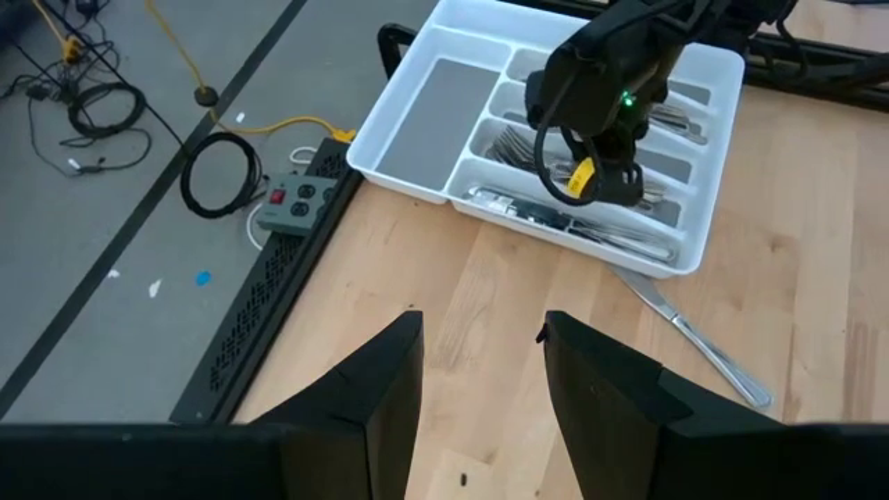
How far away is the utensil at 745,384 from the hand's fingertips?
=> ~426 millimetres
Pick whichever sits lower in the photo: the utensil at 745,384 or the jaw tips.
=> the utensil at 745,384
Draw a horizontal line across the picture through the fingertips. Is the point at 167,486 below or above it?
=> below
